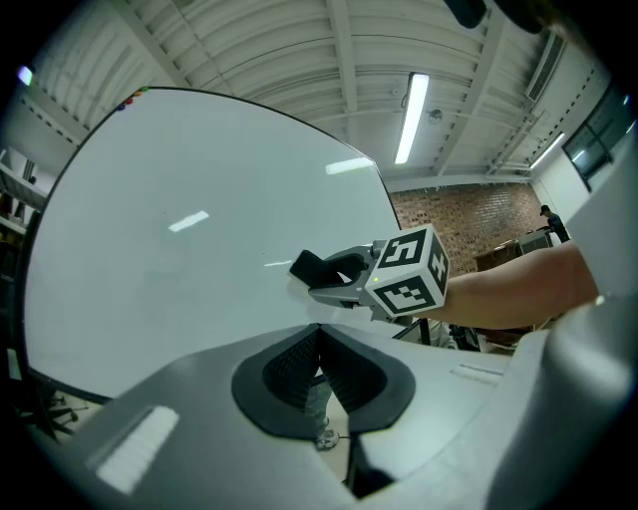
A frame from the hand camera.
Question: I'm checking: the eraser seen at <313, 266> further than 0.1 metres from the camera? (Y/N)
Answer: Y

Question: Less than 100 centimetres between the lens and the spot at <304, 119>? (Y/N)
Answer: N

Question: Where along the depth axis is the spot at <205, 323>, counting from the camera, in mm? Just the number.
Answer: 201

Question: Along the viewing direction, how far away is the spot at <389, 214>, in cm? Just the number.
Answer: 70.9

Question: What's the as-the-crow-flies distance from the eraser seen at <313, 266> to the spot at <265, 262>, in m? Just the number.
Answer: 0.106

